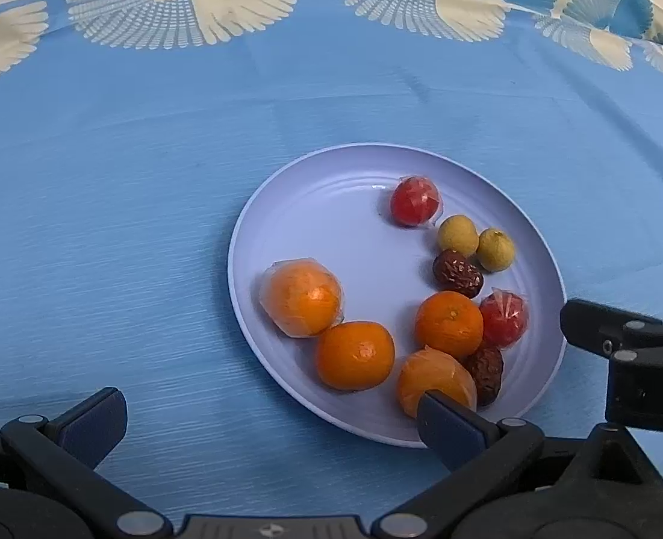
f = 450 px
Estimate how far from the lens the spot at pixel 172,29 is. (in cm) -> 41.1
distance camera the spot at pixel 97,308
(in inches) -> 9.0
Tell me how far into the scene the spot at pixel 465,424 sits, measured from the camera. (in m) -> 0.104
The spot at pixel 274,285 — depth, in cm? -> 22.0
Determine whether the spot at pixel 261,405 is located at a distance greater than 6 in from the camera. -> yes
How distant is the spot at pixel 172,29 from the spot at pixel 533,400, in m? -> 0.469
